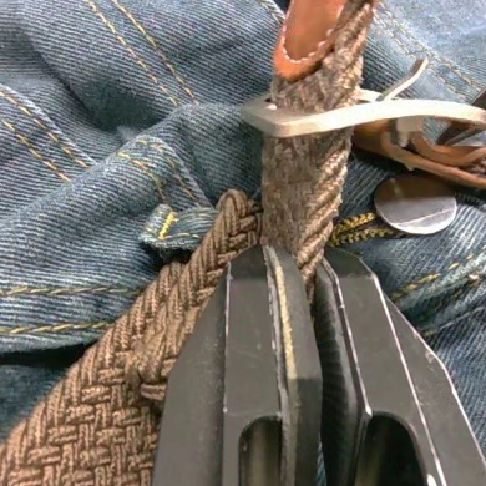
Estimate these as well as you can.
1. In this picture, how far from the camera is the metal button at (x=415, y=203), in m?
Close to 0.105 m.
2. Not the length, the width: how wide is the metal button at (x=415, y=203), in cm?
Just about 1.8 cm.
